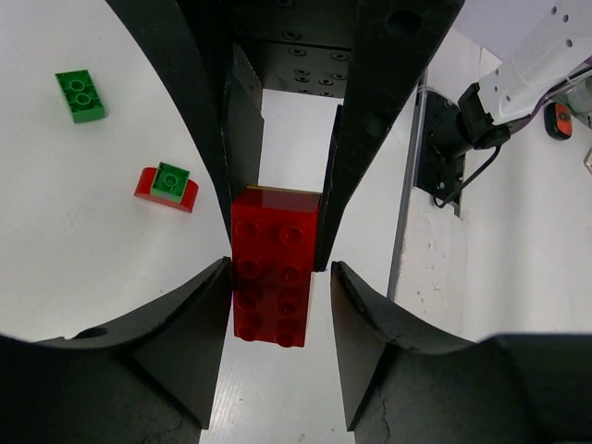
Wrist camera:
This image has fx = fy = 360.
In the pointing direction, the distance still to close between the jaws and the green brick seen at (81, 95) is 10.1 inches.
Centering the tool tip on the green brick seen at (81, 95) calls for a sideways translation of 8.6 inches left.
